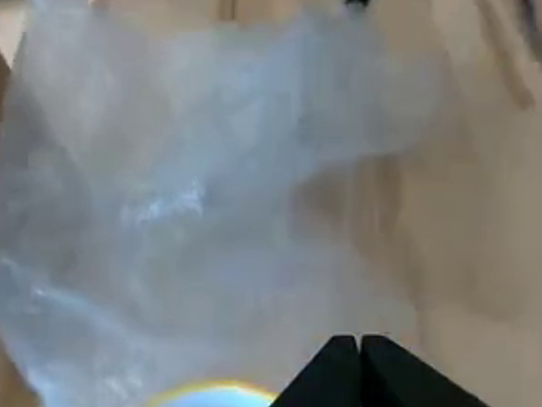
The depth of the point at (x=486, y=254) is 35cm.
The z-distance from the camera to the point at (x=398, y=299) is 34cm.
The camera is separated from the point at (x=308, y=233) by 39cm.
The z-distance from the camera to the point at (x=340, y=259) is 37cm.
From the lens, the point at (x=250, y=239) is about 40cm away.
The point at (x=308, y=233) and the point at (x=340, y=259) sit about 3cm from each other.
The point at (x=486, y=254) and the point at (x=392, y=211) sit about 7cm from each other.
